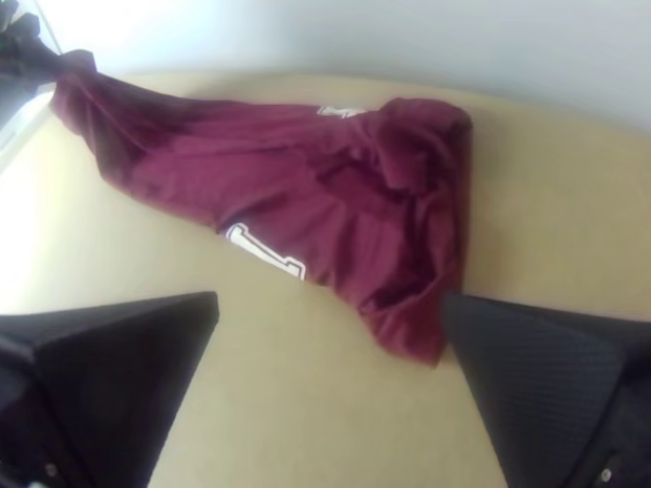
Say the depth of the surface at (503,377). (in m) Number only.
0.074
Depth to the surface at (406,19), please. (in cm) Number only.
47.0
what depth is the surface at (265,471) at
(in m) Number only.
0.230
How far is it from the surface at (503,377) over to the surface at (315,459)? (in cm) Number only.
20.8
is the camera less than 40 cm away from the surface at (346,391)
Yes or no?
yes
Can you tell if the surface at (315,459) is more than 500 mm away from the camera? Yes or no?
no
